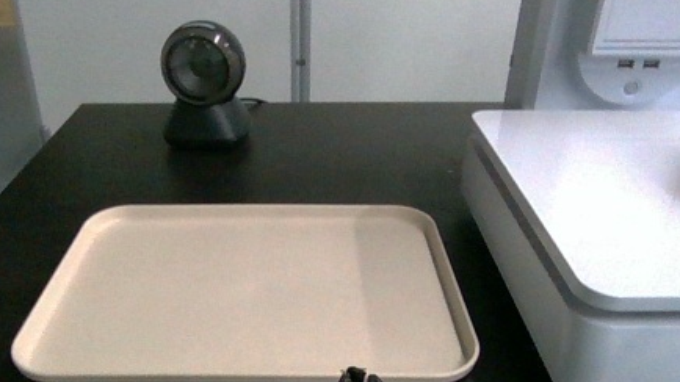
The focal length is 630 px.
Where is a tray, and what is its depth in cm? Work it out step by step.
Location: (163, 293)
Opposite edges: (43, 293), (460, 295)
Span in pixels = √((460 - 43)² + (295 - 293)²) = 417 px
True span ≈ 30.3 cm
Distance from the camera = focal length × true span / span in pixels = 630 × 30.3 / 417 = 45.8 cm
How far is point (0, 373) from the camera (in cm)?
40.5
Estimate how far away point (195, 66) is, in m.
0.684
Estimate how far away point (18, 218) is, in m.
0.581
